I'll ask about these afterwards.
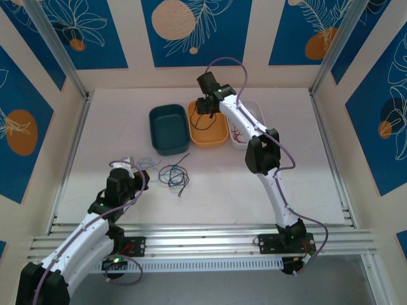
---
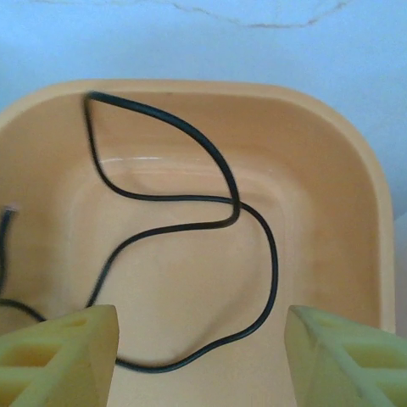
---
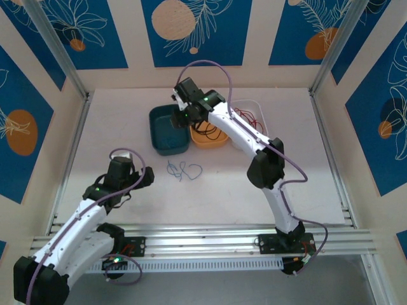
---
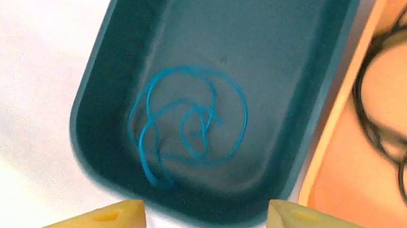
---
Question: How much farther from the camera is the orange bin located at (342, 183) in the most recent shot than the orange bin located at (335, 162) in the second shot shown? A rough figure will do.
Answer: 116 millimetres

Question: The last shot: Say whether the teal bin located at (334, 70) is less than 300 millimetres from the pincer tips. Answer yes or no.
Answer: yes

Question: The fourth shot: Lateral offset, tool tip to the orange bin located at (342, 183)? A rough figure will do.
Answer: 107 millimetres right

